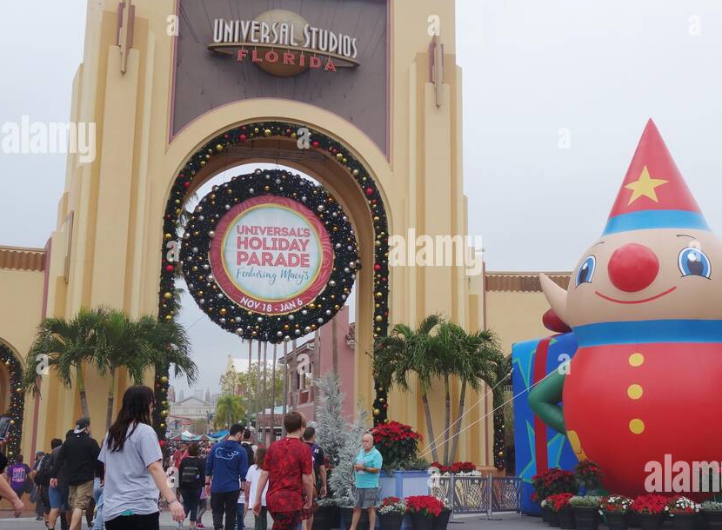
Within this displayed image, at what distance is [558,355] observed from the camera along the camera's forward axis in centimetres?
1679

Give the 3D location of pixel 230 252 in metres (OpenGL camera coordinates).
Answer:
(-3.03, 0.29, -20.84)

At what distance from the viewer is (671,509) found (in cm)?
1312

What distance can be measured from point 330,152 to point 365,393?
666 cm

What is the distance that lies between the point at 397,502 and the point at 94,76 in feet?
40.4

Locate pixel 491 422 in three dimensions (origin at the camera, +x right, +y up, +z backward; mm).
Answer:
(3370, -4069, -22159)

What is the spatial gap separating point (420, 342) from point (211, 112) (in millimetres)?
7531

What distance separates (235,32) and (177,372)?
815cm

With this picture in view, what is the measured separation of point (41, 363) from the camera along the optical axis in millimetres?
18924

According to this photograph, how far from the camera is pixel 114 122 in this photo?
20199 millimetres

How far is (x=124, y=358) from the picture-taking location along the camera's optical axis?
60.3 ft

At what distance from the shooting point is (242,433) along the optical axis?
43.3ft

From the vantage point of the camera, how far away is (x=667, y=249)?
45.6ft

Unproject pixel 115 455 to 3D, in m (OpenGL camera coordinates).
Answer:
(-1.62, -1.27, -5.89)

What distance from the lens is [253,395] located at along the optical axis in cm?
6822

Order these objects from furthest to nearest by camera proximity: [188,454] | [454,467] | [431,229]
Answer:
[431,229]
[454,467]
[188,454]

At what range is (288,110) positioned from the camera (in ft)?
71.0

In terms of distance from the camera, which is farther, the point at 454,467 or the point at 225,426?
the point at 225,426

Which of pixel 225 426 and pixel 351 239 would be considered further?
pixel 225 426

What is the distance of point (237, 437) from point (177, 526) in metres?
4.19

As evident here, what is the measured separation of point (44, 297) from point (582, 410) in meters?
15.8

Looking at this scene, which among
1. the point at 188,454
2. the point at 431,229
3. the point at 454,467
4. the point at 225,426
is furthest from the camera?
the point at 225,426

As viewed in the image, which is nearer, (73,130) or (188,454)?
(188,454)
